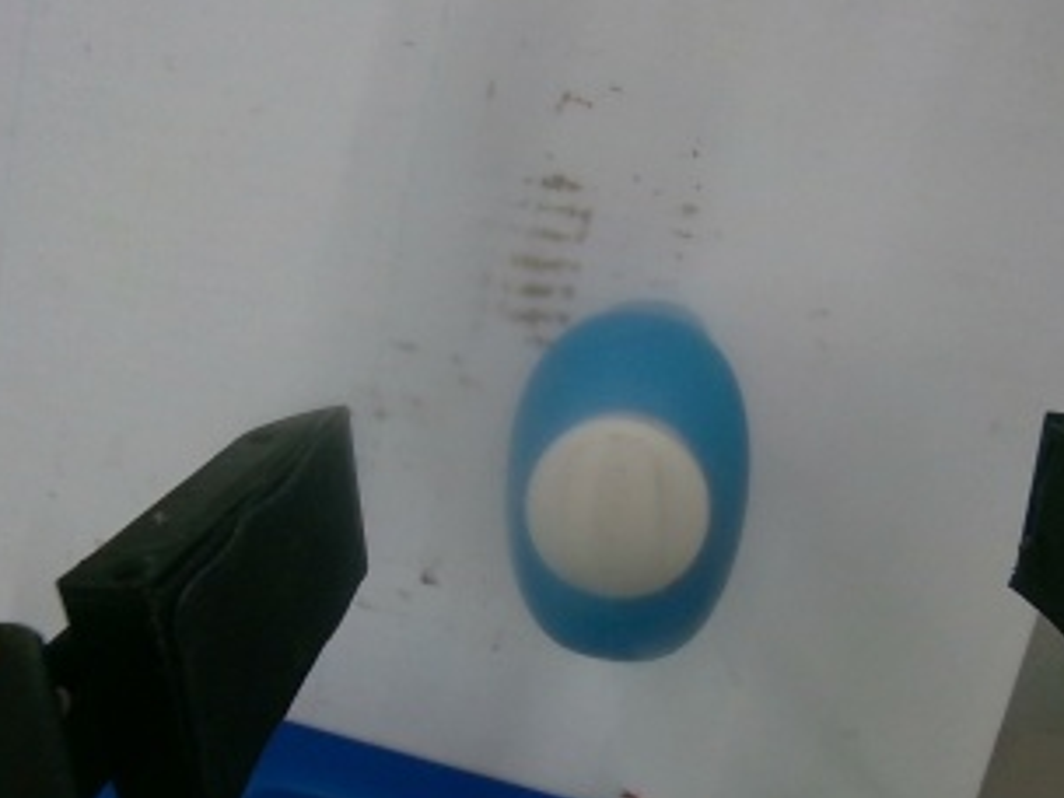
The white cap width?
A: 3cm B: 5cm C: 2cm
A

How far away from the viewer does the white cap sit?
A: 20cm B: 30cm C: 13cm D: 8cm
C

